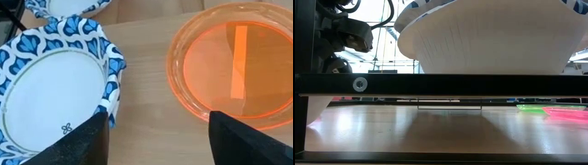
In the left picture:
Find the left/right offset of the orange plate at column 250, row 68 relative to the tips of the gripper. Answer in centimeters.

right by 10.9

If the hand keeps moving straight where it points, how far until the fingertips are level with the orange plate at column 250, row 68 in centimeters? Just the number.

17.4

